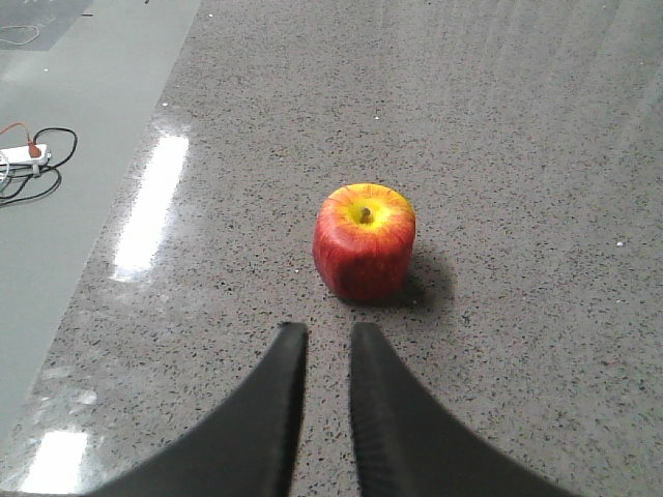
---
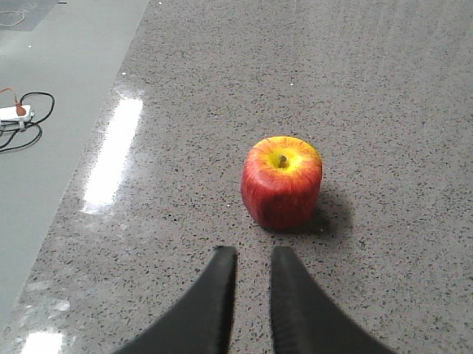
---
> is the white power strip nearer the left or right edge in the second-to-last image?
left
